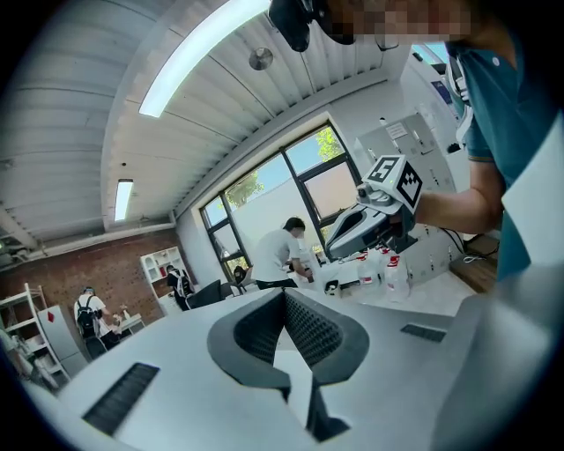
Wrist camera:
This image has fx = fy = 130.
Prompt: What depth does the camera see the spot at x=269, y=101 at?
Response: 6.1 feet.

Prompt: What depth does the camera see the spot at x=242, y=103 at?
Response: 5.5 feet.

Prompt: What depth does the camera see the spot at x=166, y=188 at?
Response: 8.9 feet.

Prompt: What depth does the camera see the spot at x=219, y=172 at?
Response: 9.7 feet.

